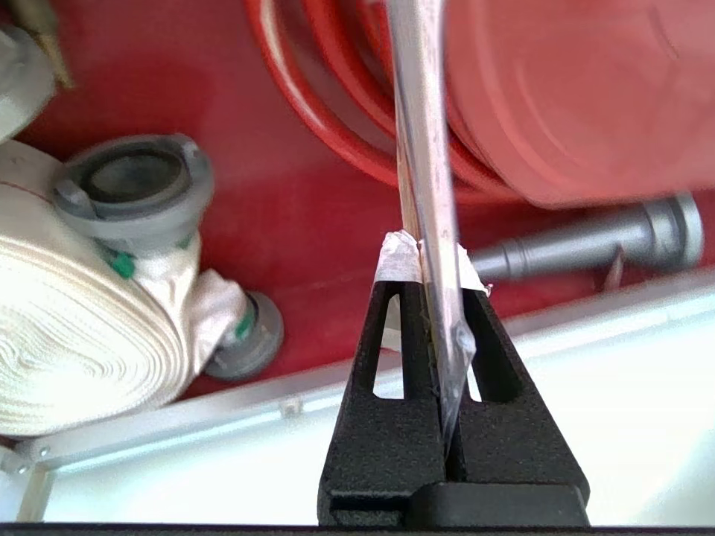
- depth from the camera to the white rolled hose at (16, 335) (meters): 0.362
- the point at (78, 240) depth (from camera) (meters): 0.339
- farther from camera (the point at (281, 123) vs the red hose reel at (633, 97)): point at (281, 123)
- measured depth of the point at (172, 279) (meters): 0.393
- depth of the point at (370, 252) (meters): 0.574
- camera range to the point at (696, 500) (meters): 0.362
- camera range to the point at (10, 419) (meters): 0.431
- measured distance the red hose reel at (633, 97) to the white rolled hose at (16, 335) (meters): 0.448
